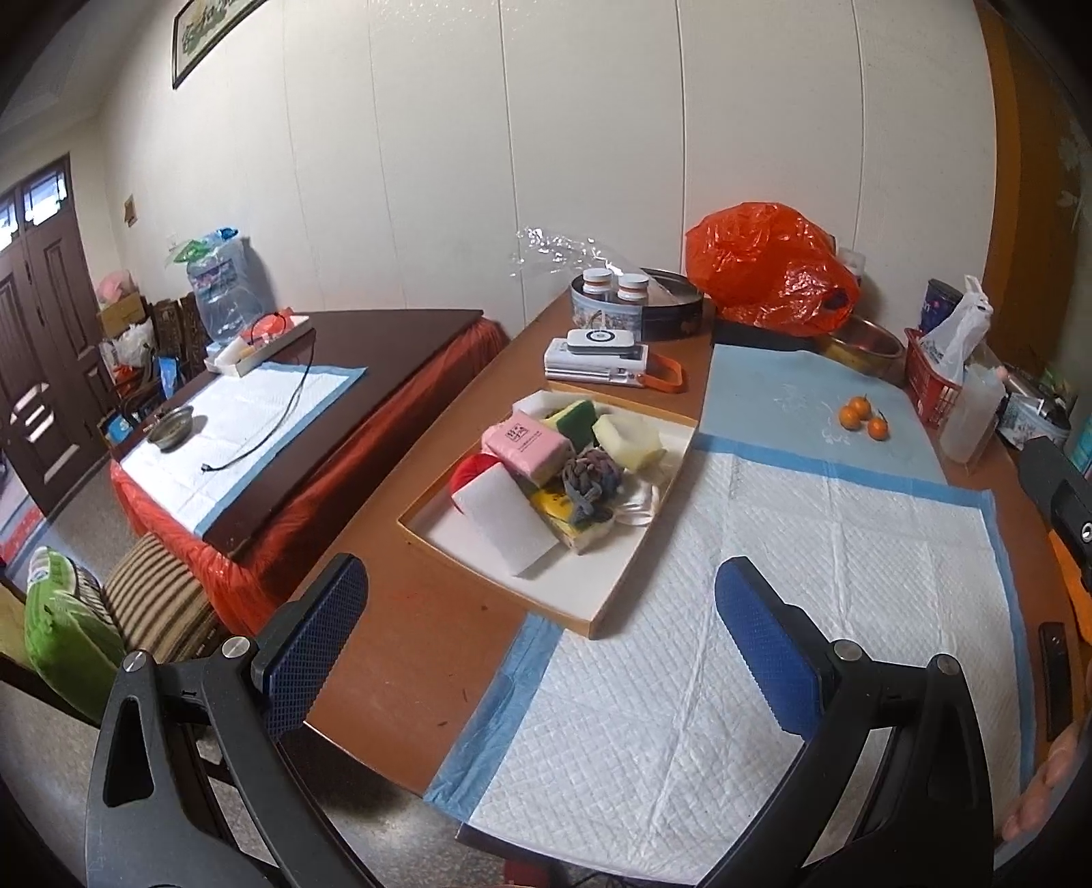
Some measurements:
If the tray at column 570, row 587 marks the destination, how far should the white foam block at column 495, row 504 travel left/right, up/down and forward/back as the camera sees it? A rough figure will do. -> 6 cm to the right, then 7 cm down, then 1 cm back
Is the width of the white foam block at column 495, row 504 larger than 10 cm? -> no
